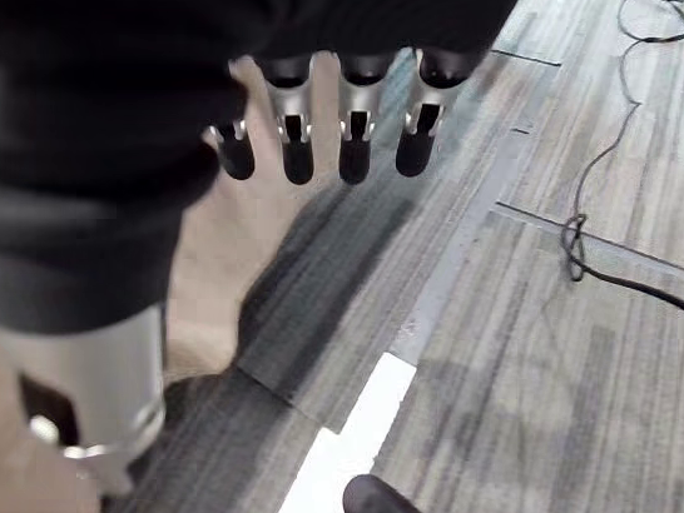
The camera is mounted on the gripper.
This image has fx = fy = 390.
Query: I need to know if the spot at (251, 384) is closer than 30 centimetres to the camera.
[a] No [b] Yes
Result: a
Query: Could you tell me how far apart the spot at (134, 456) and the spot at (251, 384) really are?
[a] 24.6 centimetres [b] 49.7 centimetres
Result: b
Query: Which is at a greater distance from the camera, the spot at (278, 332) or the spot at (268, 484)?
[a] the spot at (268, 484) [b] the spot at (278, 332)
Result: b
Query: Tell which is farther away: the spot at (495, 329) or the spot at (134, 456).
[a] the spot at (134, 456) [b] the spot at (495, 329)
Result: b
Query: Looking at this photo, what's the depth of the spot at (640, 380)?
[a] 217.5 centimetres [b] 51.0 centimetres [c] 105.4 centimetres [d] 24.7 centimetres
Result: b
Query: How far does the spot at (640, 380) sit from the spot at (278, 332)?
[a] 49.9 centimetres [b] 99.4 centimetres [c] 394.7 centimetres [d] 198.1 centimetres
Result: a
